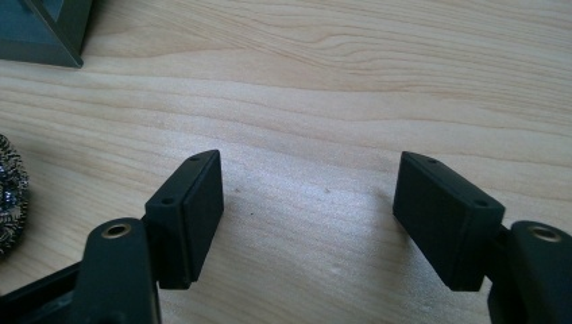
Give me the range from the camera to point 162,234. I need it in cm. Just the number.
6.4
How far off is point 490,159 from whoever took this picture? I need it in cm. Just the number.
11.8
Estimate the camera's range to point 165,26. I need it in cm. Just the number.
15.4
Is distance camera to point 505,110 smaller than 23 cm? True or false?
True.
How far apart are point 235,122 and point 274,181 in real space, point to point? I need it in cm. Just the number.
3.2
